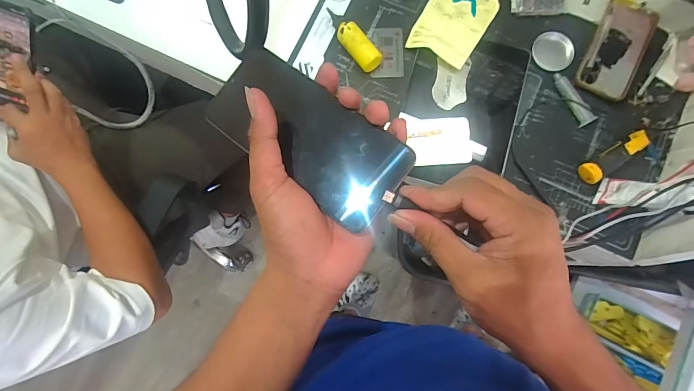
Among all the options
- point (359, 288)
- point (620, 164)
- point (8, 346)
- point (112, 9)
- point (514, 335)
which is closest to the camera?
point (514, 335)

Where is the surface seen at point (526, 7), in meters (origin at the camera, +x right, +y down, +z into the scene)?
(0.289, -0.301, 0.604)

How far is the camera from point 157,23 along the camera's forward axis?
0.787 meters

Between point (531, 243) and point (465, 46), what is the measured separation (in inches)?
18.28

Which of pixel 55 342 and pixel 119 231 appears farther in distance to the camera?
pixel 119 231

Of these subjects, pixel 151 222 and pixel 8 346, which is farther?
pixel 151 222

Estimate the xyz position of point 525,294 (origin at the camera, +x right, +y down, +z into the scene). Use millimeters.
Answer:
(104, 58, 221)

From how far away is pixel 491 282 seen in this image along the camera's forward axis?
0.748 feet

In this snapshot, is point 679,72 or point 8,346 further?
point 679,72

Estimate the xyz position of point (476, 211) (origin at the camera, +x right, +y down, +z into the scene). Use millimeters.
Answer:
(81, 10, 236)

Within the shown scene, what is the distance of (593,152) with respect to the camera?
578 mm

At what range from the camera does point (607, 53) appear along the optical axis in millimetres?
596

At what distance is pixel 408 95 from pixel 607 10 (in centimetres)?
35.9

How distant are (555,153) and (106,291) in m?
0.698

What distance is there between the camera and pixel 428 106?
0.592 m

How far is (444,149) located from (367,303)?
79.1 centimetres

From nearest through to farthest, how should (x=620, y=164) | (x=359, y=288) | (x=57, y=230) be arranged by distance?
(x=620, y=164), (x=57, y=230), (x=359, y=288)

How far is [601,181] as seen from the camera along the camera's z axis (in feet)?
1.830

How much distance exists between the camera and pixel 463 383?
264 millimetres

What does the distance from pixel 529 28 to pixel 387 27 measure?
23.0 cm

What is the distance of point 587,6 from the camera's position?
24.74 inches

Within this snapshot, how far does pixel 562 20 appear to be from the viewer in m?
0.619

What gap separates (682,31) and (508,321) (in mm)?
668
